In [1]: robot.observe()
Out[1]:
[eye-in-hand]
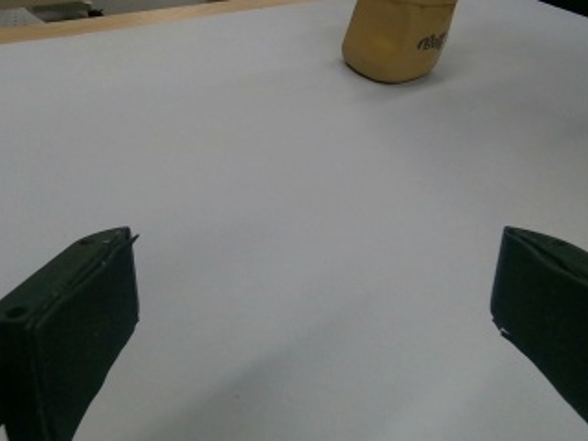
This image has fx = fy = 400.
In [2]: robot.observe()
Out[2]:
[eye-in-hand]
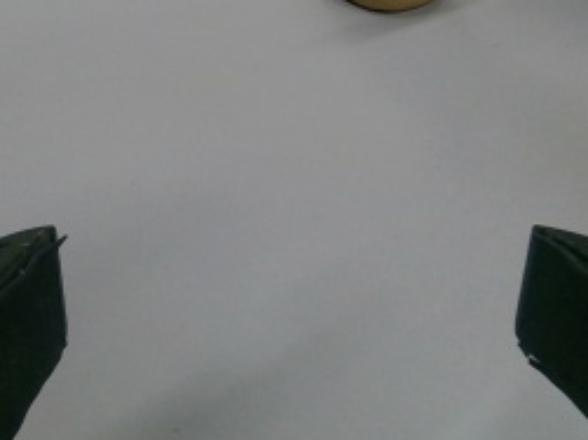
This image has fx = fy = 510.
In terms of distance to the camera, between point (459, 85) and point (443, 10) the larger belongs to point (443, 10).
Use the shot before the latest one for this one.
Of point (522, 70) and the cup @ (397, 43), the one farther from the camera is point (522, 70).
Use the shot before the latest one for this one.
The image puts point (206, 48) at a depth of 33.7 centimeters.
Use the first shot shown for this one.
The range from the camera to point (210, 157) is 23.2 centimeters.
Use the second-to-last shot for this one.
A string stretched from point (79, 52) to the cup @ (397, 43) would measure 24.9 centimeters.
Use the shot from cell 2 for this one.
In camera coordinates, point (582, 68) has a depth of 30.2 centimeters.
